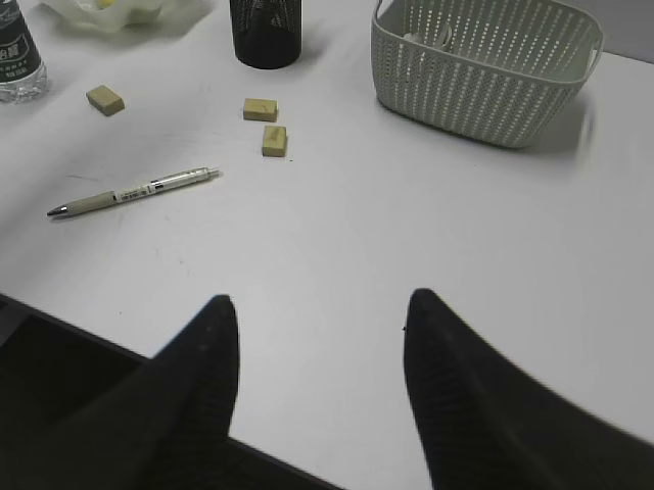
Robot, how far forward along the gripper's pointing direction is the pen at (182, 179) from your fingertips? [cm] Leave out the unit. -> 32.5
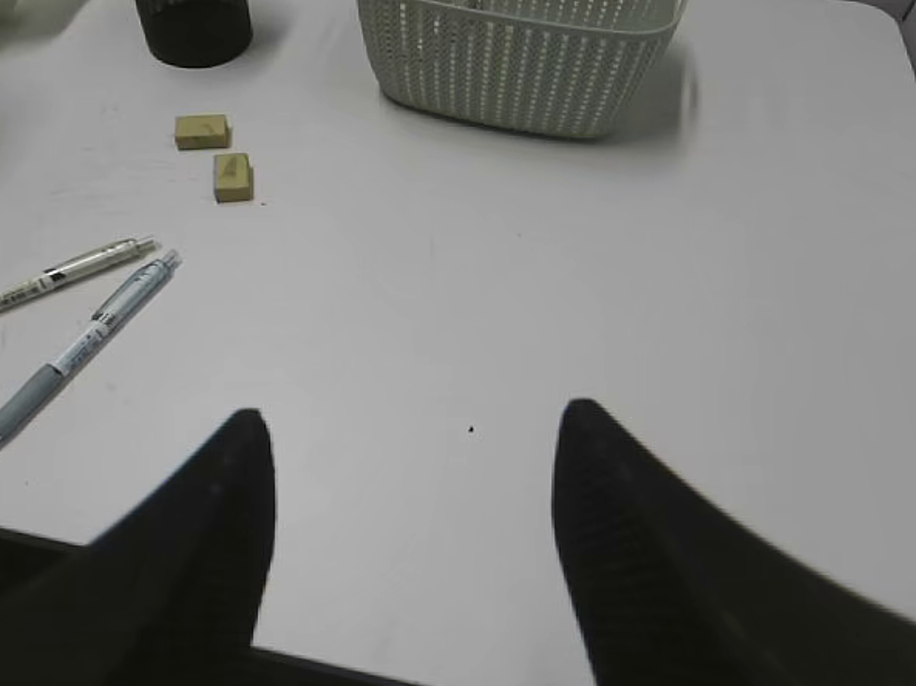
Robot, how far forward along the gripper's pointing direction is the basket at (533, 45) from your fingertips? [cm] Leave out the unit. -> 36.7
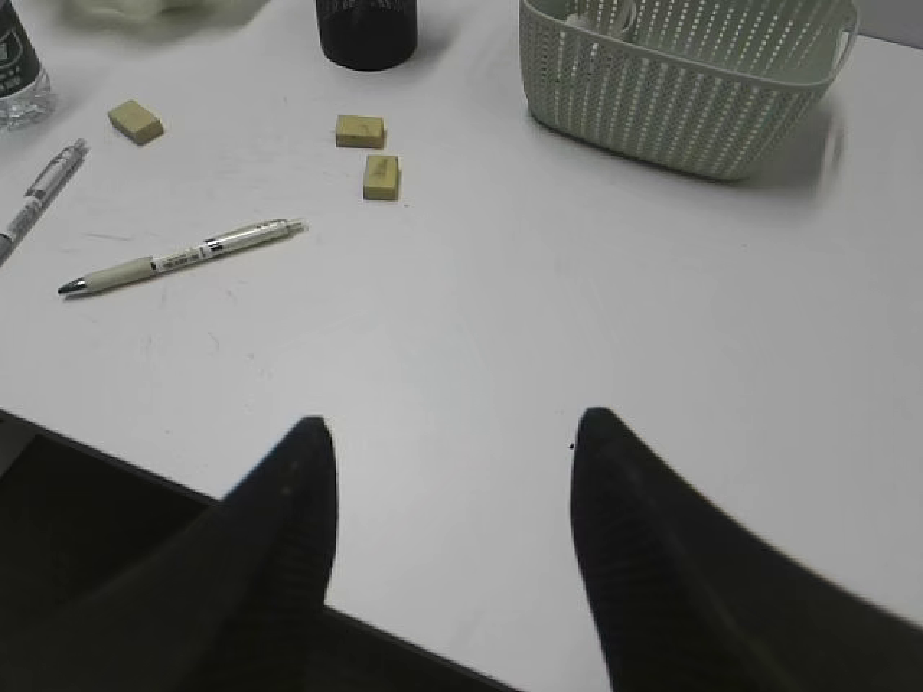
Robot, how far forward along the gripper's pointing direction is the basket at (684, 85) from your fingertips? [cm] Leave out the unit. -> 34.5
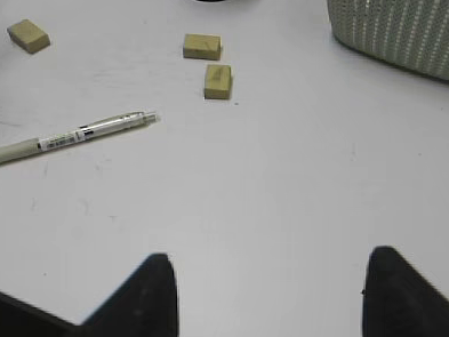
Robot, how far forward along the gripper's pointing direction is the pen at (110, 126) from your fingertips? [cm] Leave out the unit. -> 32.3
